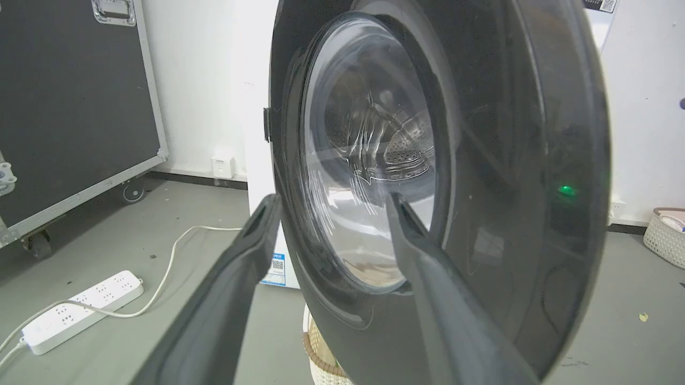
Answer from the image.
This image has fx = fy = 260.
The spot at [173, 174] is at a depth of 1216 millimeters.
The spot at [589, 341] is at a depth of 645 millimeters.
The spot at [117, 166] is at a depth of 907 millimeters.
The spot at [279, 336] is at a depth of 603 millimeters.
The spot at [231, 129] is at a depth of 1089 millimeters.
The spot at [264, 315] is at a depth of 645 millimeters.
